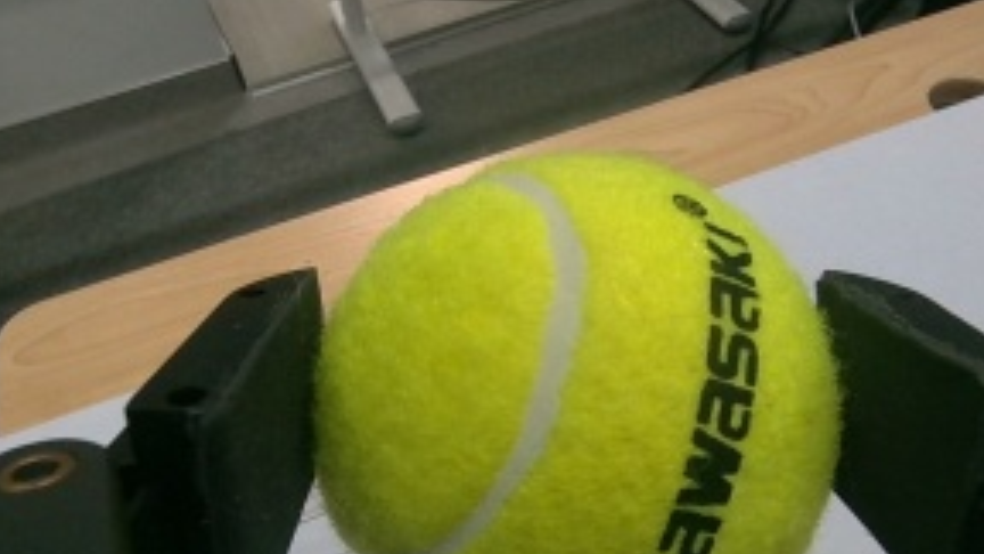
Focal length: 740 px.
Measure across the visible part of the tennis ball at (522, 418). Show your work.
Physical span: about 6.8 cm
Opposite edges: (316, 418), (835, 418)
Apparent span = 835 - 316 = 519 px
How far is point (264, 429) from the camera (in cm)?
8.7
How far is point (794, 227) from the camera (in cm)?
35.3
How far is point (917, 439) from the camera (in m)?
0.087
